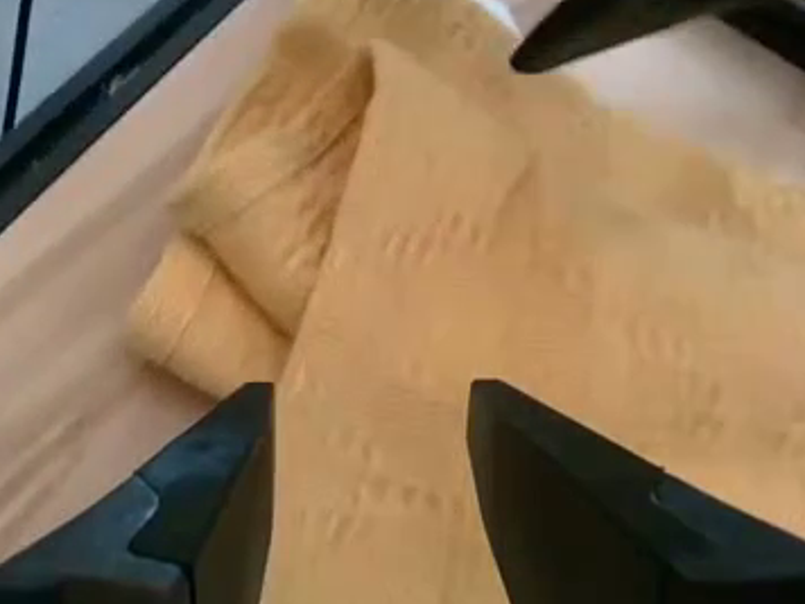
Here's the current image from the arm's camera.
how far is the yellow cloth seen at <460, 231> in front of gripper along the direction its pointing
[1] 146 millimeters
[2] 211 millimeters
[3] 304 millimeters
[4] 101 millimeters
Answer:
[4]
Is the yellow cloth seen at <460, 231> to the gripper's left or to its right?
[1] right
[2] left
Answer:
[1]
